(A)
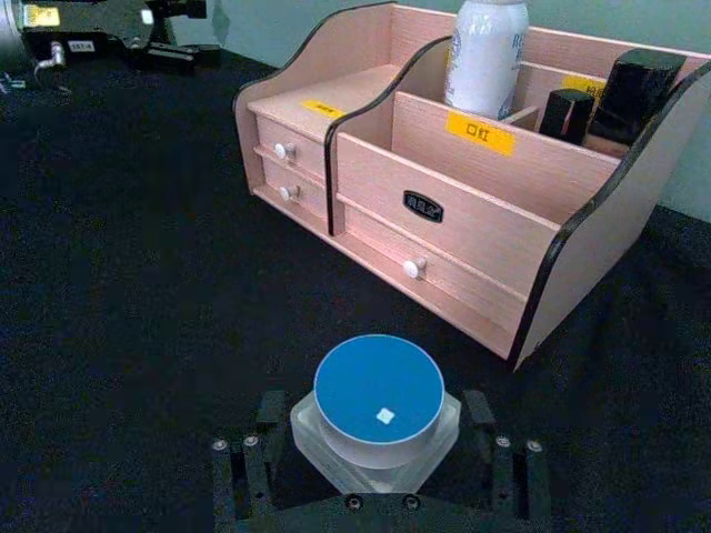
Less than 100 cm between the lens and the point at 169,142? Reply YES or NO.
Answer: YES
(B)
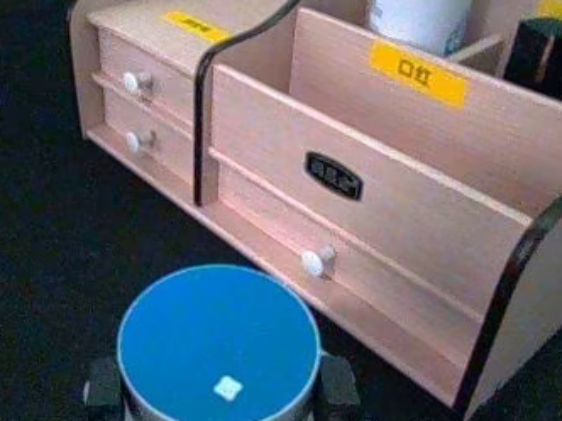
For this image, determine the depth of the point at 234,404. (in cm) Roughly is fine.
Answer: 14
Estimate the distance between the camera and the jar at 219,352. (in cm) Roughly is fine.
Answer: 15
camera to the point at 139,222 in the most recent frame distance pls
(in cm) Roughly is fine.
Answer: 36
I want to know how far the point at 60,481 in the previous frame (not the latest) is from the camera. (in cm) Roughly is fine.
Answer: 21
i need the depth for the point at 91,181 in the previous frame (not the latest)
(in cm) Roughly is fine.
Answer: 44
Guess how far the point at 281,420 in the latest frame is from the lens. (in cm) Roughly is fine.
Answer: 15
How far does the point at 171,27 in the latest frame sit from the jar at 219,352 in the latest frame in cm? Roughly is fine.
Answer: 26
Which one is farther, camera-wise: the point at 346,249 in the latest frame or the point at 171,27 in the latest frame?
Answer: point at 171,27 in the latest frame
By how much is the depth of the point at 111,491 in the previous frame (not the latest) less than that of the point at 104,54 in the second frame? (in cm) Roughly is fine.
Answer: 18
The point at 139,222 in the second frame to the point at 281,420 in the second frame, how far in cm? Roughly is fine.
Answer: 23
